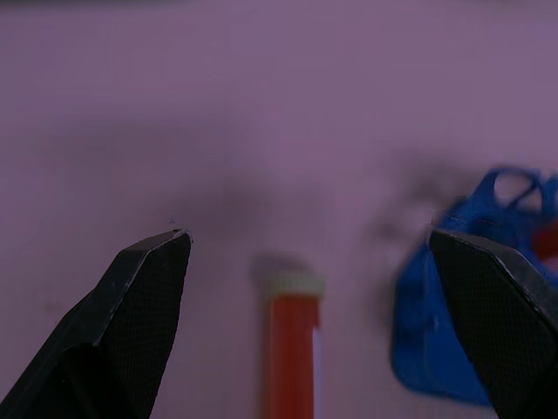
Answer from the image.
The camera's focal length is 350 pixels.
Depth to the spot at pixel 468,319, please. About 8 cm from the camera.
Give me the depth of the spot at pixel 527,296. The depth is 6 cm.
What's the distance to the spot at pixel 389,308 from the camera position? Looks like 20 cm.
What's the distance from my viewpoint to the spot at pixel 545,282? That's 7 cm.
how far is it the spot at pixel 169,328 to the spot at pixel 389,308 That's roughly 15 cm.
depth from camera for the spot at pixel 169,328 Around 8 cm.
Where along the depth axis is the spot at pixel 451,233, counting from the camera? Maybe 9 cm.
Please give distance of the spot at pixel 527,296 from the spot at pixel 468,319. Around 2 cm.
